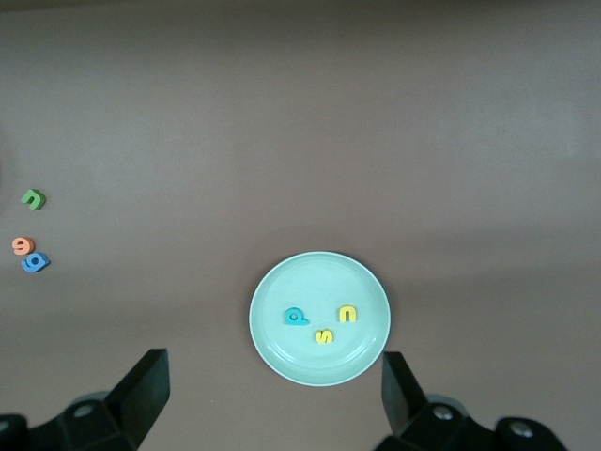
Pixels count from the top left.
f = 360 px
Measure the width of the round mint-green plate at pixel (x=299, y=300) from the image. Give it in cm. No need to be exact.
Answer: 20 centimeters
